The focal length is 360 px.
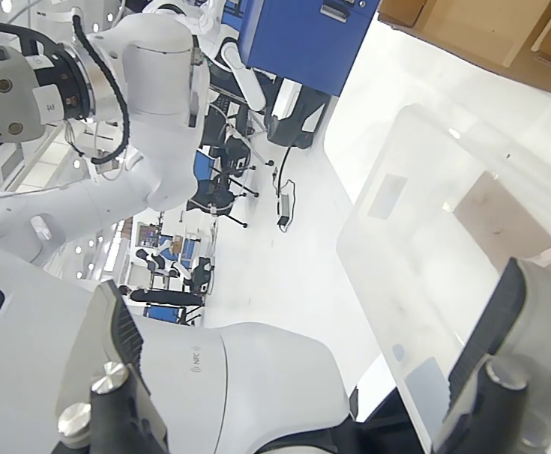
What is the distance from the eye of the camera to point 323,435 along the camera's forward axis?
0.477 m

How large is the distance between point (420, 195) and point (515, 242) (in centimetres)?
14.8

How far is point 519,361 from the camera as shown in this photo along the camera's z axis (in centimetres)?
7.5

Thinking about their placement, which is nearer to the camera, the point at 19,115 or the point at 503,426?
the point at 503,426

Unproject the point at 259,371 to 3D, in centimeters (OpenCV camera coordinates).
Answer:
(-1.4, 19.4, 47.3)

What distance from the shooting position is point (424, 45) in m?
0.521

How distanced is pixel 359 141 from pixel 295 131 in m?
2.157

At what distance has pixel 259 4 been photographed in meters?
1.319

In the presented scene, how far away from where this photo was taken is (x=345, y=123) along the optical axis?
27.31 inches

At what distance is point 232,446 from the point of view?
0.420 metres

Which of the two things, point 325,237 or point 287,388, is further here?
point 325,237

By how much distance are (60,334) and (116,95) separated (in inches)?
10.20

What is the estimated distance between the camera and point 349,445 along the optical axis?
0.498 metres

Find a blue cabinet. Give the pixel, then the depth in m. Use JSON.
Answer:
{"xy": [318, 2], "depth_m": 1.291}

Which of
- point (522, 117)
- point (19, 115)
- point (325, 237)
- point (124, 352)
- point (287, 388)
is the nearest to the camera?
point (124, 352)

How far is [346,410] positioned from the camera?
515mm

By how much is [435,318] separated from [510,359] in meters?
0.355

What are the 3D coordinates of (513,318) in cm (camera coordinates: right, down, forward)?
(5.8, 2.1, 8.0)
